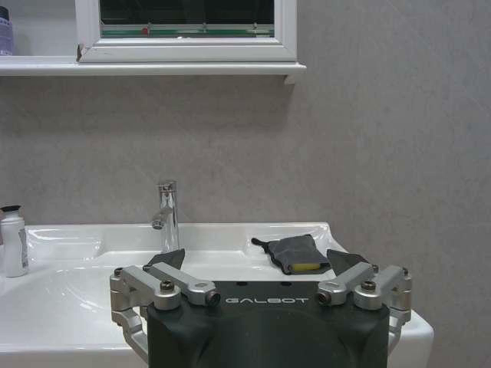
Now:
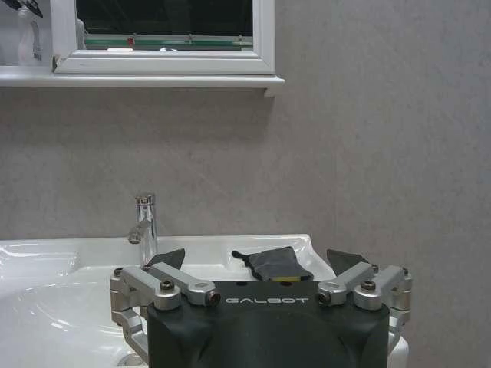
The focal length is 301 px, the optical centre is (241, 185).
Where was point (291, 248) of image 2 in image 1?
[310, 235]
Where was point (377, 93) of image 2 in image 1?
[400, 79]
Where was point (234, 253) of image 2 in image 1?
[253, 240]
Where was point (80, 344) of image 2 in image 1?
[107, 324]
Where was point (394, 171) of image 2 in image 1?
[416, 159]
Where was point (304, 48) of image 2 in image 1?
[325, 34]
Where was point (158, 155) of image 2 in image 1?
[178, 143]
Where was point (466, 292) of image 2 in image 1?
[488, 283]
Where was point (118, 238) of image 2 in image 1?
[141, 224]
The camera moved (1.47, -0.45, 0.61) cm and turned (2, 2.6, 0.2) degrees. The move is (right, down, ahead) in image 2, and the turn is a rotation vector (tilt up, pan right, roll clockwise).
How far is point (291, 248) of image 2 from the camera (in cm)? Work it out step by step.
In image 1: (310, 235)
Lens distortion: small
With the camera's turn undone = (310, 235) rotated by (-2, -2.6, -0.2) degrees = (296, 245)
Disparity in x = 296 - 291 = 5 px, too small to triangulate
Depth by eye ≈ 75.3 cm
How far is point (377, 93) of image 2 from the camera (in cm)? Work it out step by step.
In image 1: (400, 79)
Lens distortion: small
With the camera's turn undone = (400, 79) rotated by (-2, -2.6, -0.2) degrees = (381, 92)
Disparity in x = 381 - 377 = 4 px, too small to triangulate
Depth by eye ≈ 80.2 cm
